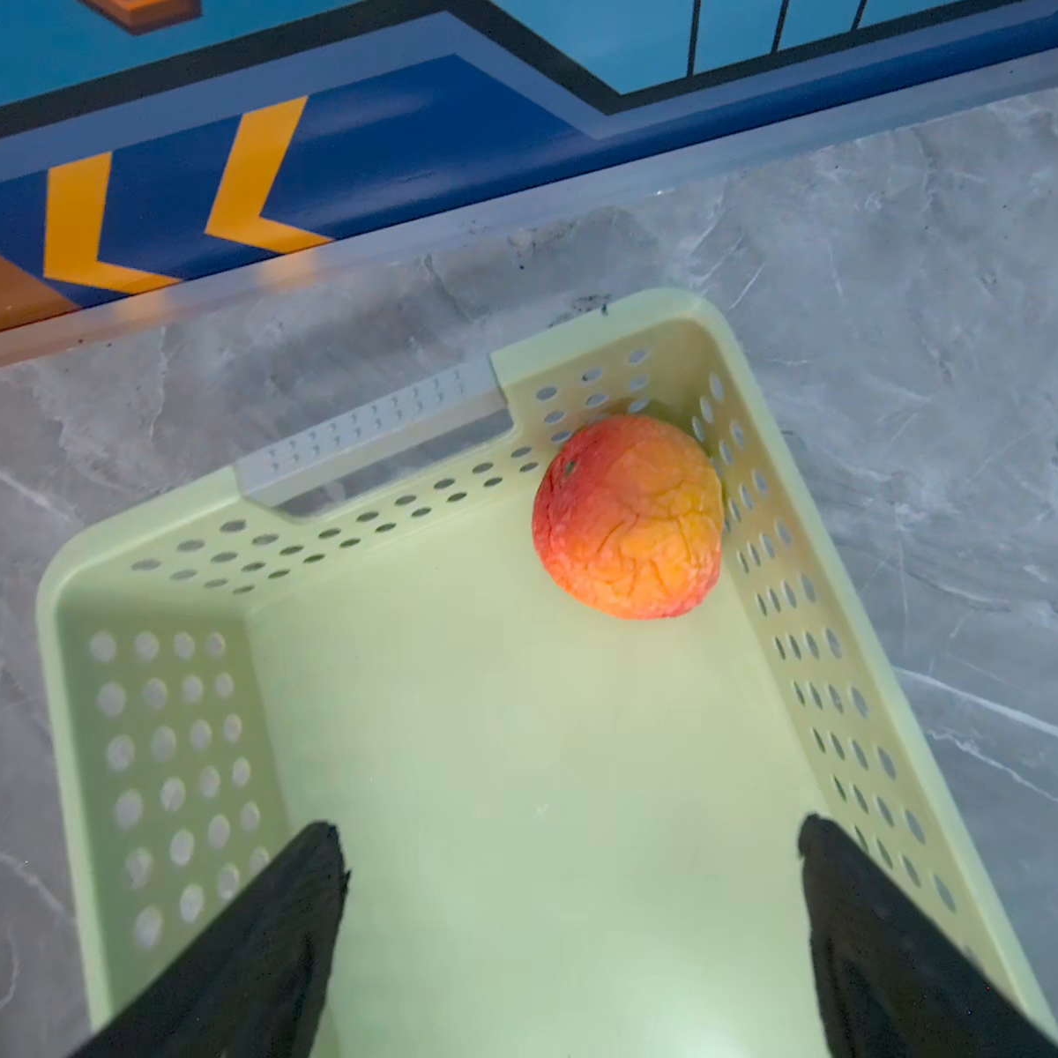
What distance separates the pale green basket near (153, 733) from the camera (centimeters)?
It's roughly 18.6 cm from the lens.
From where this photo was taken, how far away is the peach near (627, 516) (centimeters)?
About 17.9 cm.
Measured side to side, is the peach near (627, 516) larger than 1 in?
Yep.
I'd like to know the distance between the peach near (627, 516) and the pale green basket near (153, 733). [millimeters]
161 mm or so.
